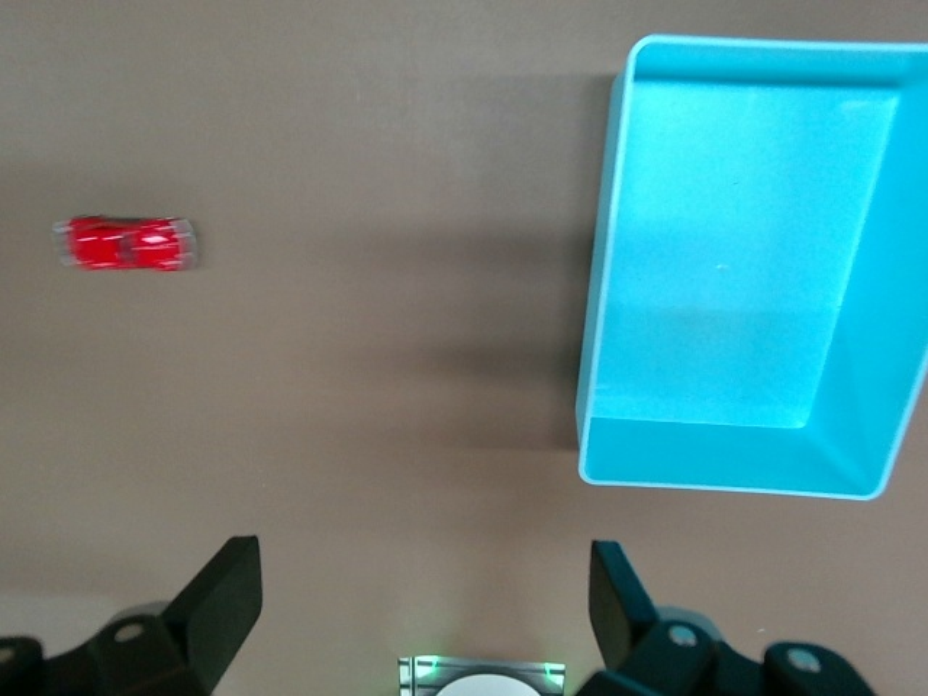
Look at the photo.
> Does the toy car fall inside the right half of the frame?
no
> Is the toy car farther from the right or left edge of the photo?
right
